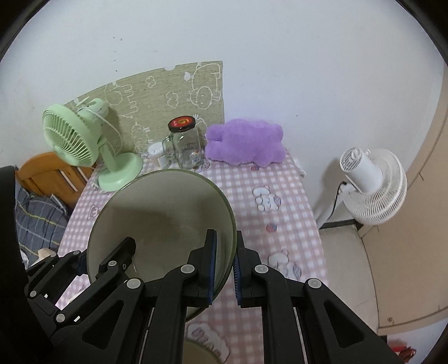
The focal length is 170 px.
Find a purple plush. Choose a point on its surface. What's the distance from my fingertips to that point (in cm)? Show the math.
Where the fingertips would meet: pixel (223, 239), depth ≈ 12.9 cm
Purple plush: pixel (237, 142), depth ≈ 45.0 cm
Forward = object depth - fingertip depth = 45.0 - 12.9 = 32.1 cm
Right of the fingertips ≈ 3.9 cm
Down from the fingertips ≈ -17.1 cm
Total distance = √(forward² + right² + down²) = √(32.1² + 3.9² + (-17.1)²) = 36.6 cm
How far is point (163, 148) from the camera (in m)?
0.448
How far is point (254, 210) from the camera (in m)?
0.395
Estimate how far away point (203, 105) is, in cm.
45.3
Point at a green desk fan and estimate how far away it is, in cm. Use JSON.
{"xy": [81, 148], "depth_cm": 29.0}
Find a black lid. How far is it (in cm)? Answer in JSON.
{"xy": [179, 124], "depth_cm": 40.0}
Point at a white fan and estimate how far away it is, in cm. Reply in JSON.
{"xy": [367, 186], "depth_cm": 41.8}
